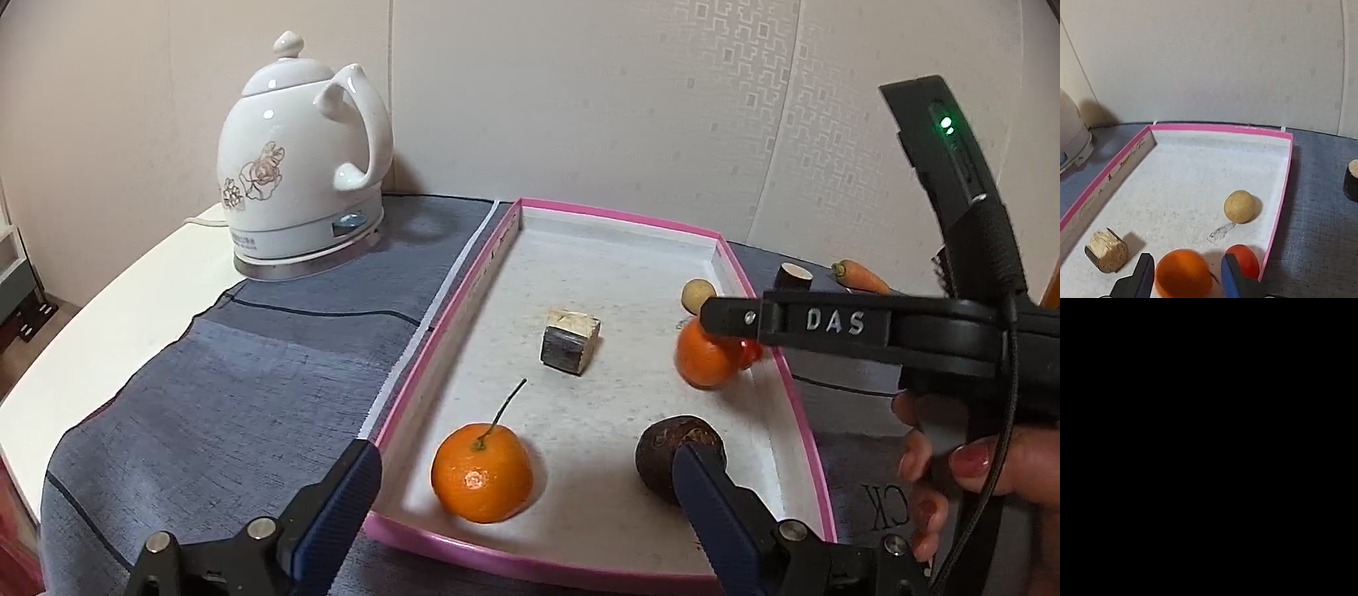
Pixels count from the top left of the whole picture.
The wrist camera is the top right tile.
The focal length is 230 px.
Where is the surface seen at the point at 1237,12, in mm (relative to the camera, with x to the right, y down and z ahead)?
(34, -155, 218)

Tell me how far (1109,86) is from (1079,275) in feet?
0.98

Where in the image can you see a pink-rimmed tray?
[1279, 207]

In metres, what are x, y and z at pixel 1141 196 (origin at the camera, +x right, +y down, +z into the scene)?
(-0.072, 0.050, 0.228)

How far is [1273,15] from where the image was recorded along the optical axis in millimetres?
207

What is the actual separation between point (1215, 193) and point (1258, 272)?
0.10m

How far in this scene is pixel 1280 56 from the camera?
0.765ft

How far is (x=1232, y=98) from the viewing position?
0.29m

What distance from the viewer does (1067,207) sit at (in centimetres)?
23.6

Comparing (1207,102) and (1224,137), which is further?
(1207,102)

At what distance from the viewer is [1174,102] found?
32.7 cm

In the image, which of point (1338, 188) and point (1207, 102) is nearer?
point (1338, 188)

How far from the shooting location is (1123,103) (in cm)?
36.4

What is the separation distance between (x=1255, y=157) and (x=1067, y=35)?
0.36 metres

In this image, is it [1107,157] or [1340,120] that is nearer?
[1340,120]

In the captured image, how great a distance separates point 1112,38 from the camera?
28.8 cm

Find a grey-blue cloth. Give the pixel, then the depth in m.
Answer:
[1339,255], 0.139 m

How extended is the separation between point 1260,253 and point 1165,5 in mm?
285

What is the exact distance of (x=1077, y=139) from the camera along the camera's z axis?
31.6cm
